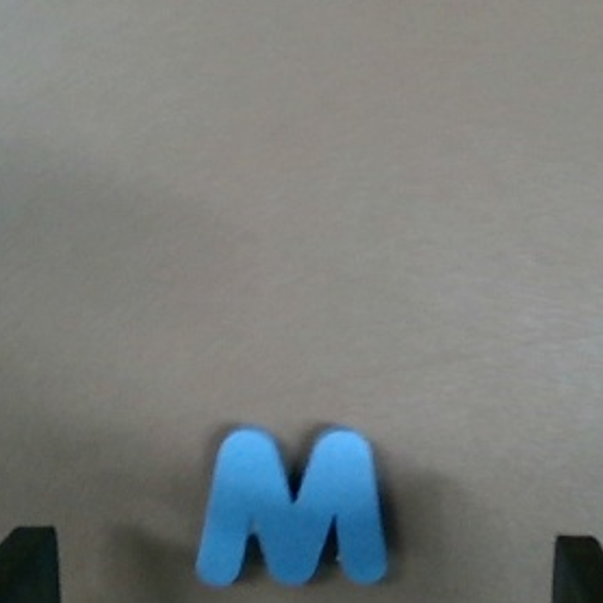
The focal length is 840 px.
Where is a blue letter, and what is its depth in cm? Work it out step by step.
Position in the image: (250, 499)
Edge pixels: (209, 506), (378, 506)
Size in pixels = 378 − 209 = 169 px
Real size ≈ 3.4 cm
Distance = focal length × real size / size in pixels = 840 × 3.4 / 169 = 16.9 cm
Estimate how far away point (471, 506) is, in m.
0.18
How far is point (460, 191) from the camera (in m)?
0.18
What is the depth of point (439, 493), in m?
0.18
